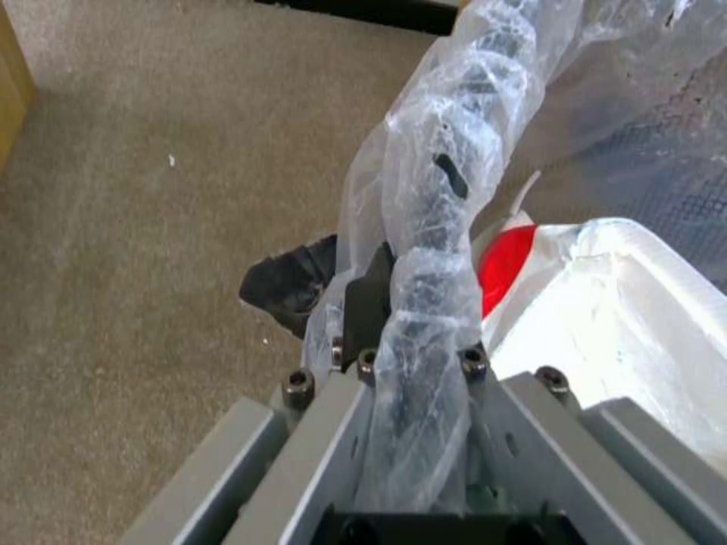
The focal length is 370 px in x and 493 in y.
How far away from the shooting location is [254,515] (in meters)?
0.061

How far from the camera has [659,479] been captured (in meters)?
0.066

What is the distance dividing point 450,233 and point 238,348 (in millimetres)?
341

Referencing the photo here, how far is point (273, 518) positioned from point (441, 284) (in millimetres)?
61

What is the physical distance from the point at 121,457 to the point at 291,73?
1.691 feet

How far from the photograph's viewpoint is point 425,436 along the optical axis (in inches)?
3.61

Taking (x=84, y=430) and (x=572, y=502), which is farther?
(x=84, y=430)

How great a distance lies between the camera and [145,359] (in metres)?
0.374

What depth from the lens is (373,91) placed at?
0.689 m

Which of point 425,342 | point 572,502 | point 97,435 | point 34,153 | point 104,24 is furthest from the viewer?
point 104,24

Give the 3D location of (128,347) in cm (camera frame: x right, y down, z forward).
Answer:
(-23.8, 5.9, 37.6)

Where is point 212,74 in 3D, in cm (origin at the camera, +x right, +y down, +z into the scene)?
(-24.4, -24.2, 60.7)

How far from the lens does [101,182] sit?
461 mm

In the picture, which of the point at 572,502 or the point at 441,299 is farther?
the point at 441,299

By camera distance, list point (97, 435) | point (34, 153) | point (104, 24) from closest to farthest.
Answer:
point (97, 435) < point (34, 153) < point (104, 24)

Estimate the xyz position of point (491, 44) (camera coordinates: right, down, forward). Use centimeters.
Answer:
(4.3, -5.6, 12.2)

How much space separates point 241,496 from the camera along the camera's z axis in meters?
0.071

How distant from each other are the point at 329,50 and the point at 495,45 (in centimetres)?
66.5

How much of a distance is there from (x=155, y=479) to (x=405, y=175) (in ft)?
1.083

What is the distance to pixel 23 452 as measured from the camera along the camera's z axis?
0.318 metres

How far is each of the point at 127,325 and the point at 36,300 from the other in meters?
0.092

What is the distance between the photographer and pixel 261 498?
64 millimetres

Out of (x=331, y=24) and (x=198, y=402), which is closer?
(x=198, y=402)
